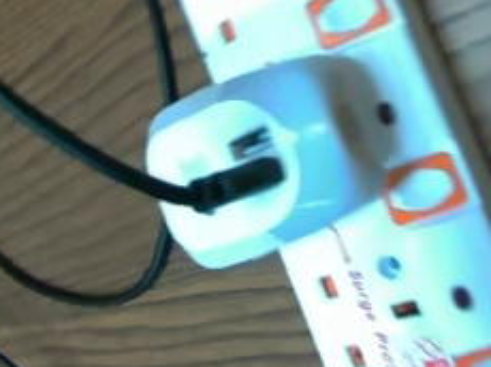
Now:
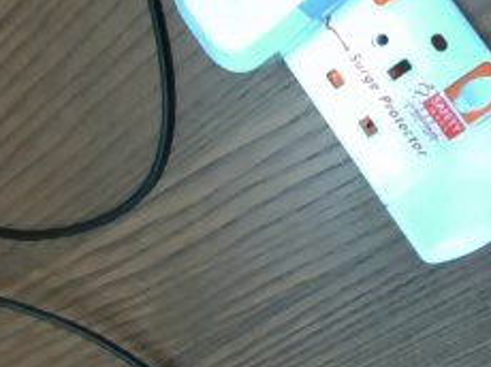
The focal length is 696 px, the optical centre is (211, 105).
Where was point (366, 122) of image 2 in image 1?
[354, 351]
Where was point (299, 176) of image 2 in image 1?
[288, 347]
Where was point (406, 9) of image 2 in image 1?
[431, 240]
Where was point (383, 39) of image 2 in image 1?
[394, 264]
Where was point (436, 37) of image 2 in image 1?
[460, 289]
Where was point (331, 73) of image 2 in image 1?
[326, 279]
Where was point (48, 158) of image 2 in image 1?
[57, 222]
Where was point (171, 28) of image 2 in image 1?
hidden
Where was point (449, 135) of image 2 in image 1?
out of view
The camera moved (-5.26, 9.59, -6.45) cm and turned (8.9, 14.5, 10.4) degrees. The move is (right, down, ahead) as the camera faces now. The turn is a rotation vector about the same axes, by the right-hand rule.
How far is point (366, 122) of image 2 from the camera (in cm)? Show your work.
In image 1: (354, 351)
Lens distortion: small
With the camera's turn undone = (354, 351) rotated by (-8.9, -14.5, -10.4) degrees = (234, 456)
Shift in y = 456 - 122 = 334 px
Pixels from centre = 456 - 105 = 351 px
Depth = (focal length * move down - pixels from centre * move ahead) / shift = (696 * 9.59 - 351 * (-6.45)) / 334 = (6674.64 - (-2263.95)) / 334 = 8938.59 / 334 = 26.8 cm
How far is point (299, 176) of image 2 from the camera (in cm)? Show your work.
In image 1: (288, 347)
Lens distortion: small
With the camera's turn undone = (288, 347) rotated by (-8.9, -14.5, -10.4) degrees = (167, 472)
Shift in y = 472 - 176 = 296 px
Pixels from centre = 472 - 105 = 367 px
Depth = (focal length * move down - pixels from centre * move ahead) / shift = (696 * 9.59 - 367 * (-6.45)) / 296 = (6674.64 - (-2367.15)) / 296 = 9041.79 / 296 = 30.5 cm
